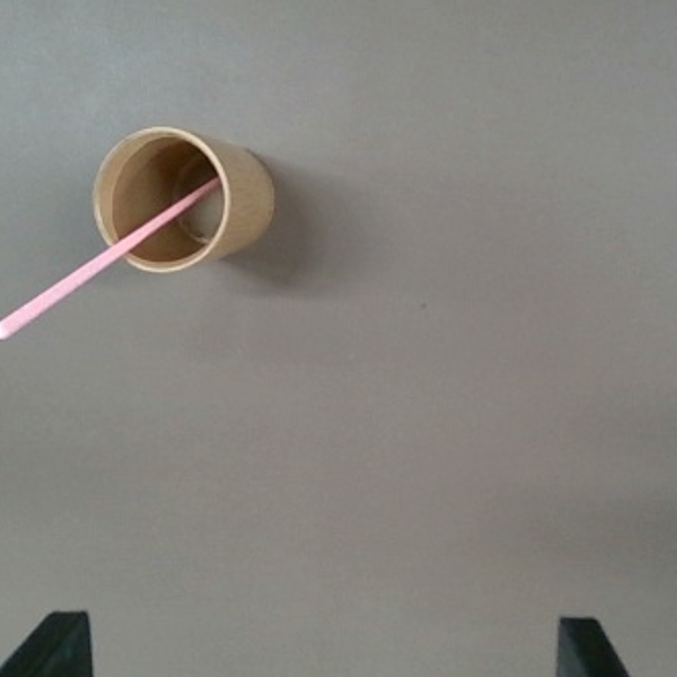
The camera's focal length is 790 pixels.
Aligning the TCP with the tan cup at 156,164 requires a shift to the left.
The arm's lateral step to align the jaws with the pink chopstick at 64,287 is 15.7 centimeters left.
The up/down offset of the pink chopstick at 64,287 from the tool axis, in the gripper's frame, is 6.1 centimeters up.
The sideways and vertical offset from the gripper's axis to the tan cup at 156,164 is 13.4 centimeters left and 13.6 centimeters up.
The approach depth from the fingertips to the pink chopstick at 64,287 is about 26.5 centimeters.
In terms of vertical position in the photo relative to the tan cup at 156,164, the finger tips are further down.
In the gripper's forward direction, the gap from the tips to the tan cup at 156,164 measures 36.8 centimeters.
